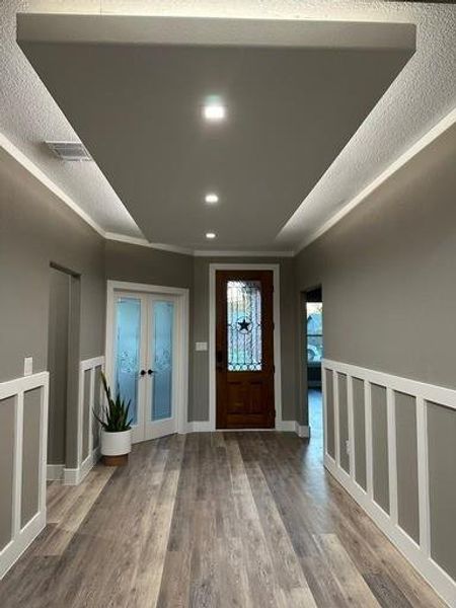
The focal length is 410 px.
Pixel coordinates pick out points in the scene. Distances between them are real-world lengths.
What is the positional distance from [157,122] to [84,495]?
309 cm

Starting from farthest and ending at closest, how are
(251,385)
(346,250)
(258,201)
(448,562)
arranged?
(251,385) → (346,250) → (258,201) → (448,562)

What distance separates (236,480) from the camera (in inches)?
151

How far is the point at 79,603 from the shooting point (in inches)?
83.2

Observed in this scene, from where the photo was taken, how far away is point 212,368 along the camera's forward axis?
5695mm

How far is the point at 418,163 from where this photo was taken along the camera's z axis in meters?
2.47

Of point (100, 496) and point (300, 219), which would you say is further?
point (300, 219)

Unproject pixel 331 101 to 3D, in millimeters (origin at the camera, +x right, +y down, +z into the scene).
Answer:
(436, -849, 1726)

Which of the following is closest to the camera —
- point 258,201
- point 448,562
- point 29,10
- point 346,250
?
point 29,10

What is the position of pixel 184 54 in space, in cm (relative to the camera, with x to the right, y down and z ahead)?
(-15, -88, 145)

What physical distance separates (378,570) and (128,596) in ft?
4.68

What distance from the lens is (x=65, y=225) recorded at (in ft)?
11.3

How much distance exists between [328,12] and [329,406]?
3.44m

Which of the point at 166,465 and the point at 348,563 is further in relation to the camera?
the point at 166,465

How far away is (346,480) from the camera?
3.61m

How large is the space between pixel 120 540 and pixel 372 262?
8.69 feet

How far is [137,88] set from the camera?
163cm

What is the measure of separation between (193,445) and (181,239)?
8.12 feet

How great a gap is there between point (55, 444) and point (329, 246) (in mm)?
3315

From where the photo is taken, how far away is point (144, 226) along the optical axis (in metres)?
3.82

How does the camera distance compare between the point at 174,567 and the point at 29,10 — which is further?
the point at 174,567

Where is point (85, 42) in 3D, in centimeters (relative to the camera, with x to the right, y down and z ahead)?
(-48, -87, 137)

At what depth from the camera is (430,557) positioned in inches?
90.0
